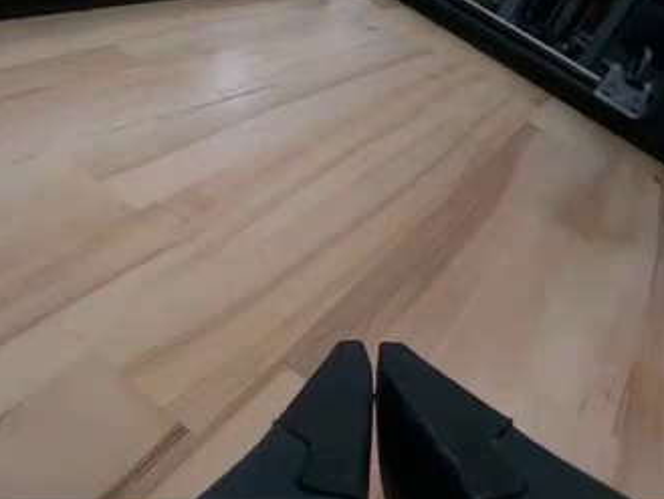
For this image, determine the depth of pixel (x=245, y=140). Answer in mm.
roughly 375 millimeters

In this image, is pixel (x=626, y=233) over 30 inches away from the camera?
no

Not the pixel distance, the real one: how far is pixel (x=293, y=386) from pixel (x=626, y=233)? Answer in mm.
roughly 348 millimeters

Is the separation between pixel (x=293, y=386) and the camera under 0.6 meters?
yes

